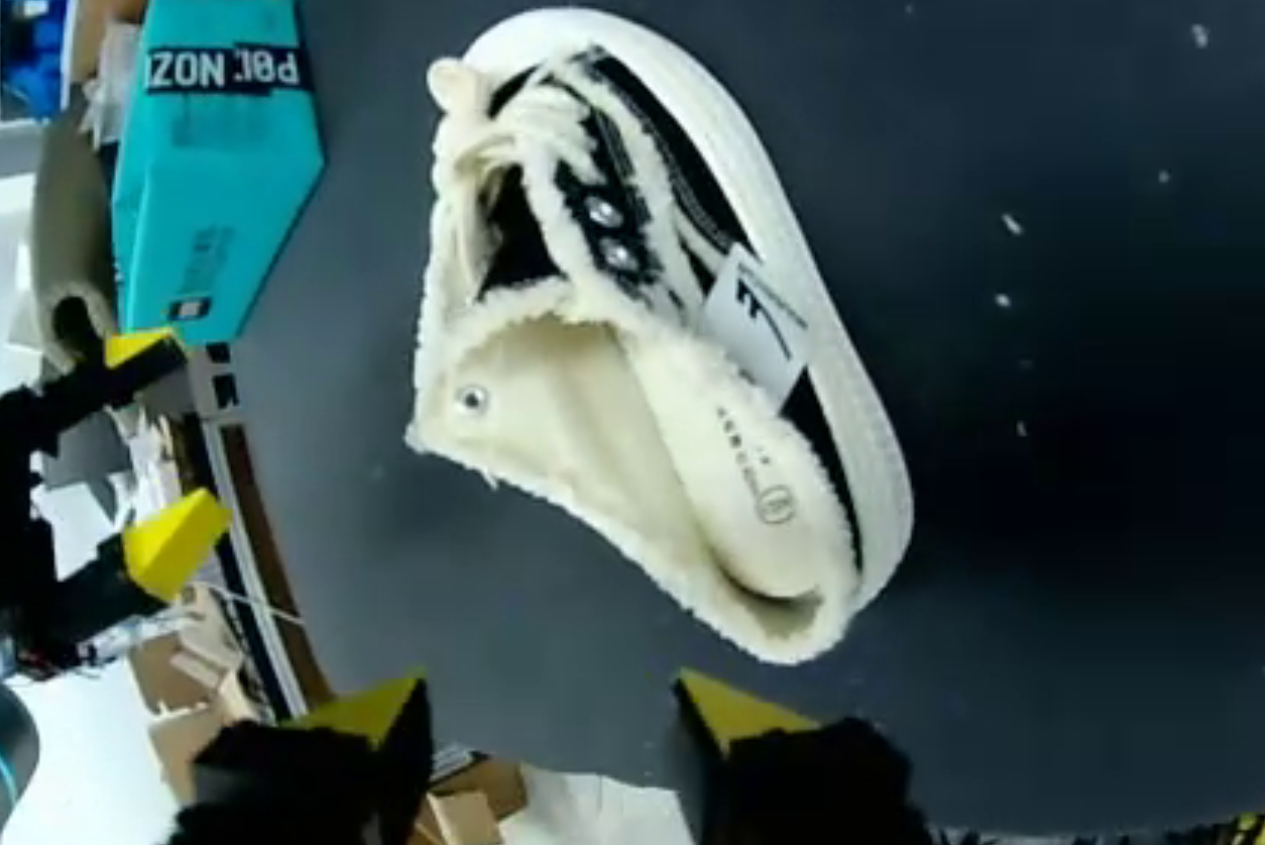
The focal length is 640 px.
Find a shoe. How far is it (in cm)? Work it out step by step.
Location: (652, 392)
Edge pixels: (419, 449), (816, 269)
Size in the image = sqrt((816 - 419)^2 + (449 - 269)^2) = 436 px
Real size ≈ 14.2 cm
Distance = focal length * real size / size in the image = 640 * 14.2 / 436 = 20.8 cm
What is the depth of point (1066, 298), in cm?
13.4
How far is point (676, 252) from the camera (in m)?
0.174
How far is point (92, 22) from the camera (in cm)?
146.3
